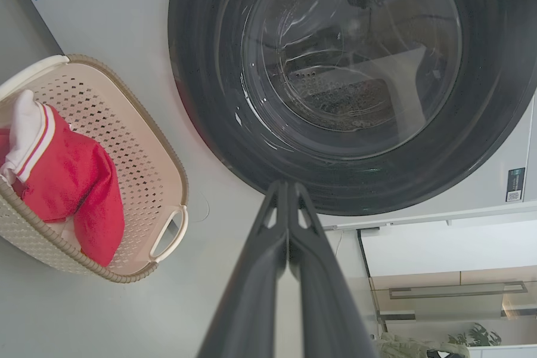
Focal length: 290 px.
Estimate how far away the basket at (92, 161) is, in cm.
35.5
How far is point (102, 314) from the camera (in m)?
0.46
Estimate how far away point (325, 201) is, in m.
0.48
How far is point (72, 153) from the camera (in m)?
0.38
